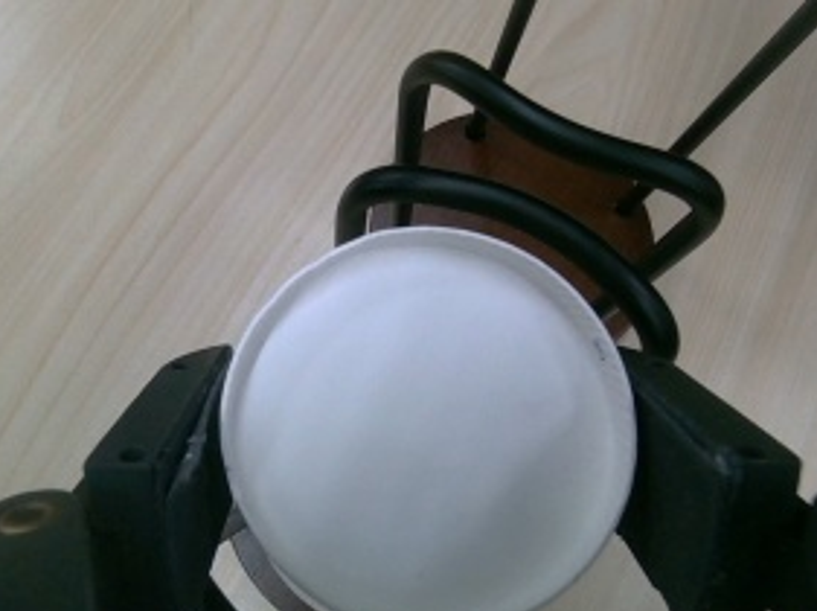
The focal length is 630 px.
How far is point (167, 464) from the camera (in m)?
0.071
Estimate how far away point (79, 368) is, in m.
0.230
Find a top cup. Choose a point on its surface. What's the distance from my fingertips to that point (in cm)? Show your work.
Where the fingertips would meet: at (406, 391), depth ≈ 11.4 cm
Top cup: at (428, 437), depth ≈ 7.9 cm
Ahead = object depth − fingertip depth = 7.9 − 11.4 = -3.5 cm
Right of the fingertips ≈ 0.0 cm
Down from the fingertips ≈ 0.4 cm
Straight-line distance = √(ahead² + right² + down²) = √((-3.5)² + 0.0² + 0.4²) = 3.5 cm
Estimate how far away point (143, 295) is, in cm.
23.8
